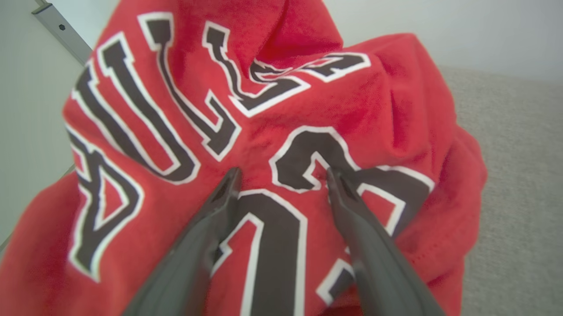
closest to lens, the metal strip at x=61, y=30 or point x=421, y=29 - Point x=421, y=29
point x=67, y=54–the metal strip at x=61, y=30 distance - 0.05 m
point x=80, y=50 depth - 0.50 m
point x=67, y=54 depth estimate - 0.47 m
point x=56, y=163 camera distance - 0.52 m
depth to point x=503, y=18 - 0.25 m
